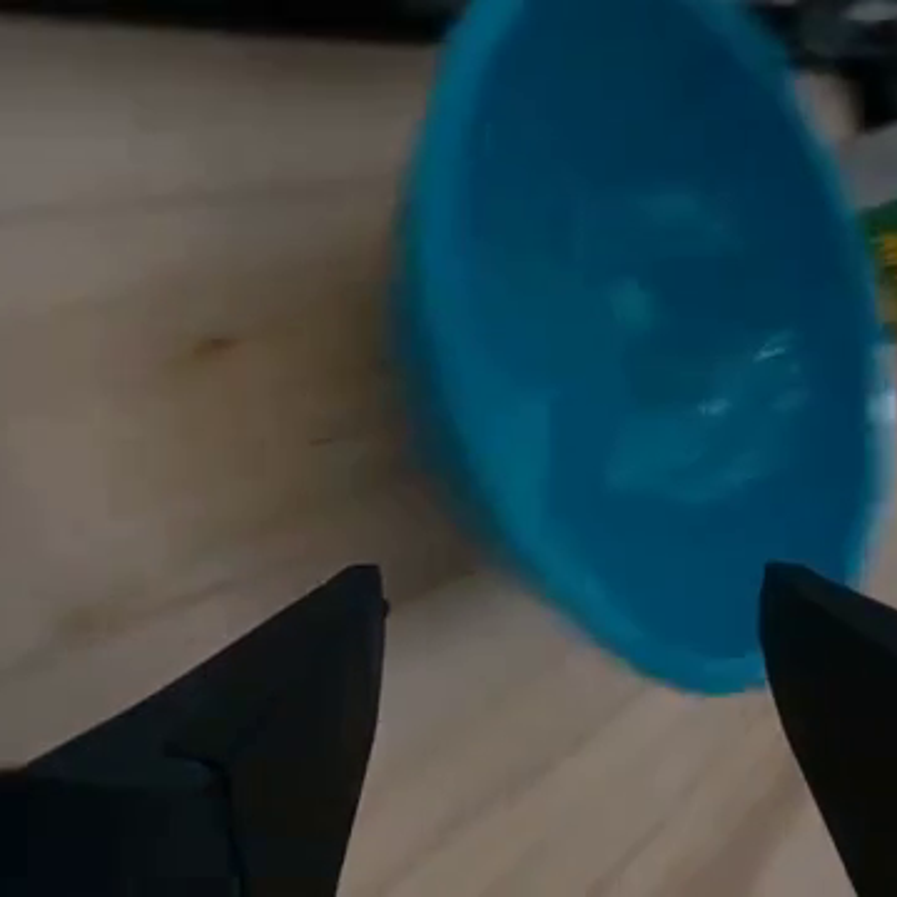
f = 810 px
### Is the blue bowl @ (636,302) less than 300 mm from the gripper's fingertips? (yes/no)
Yes.

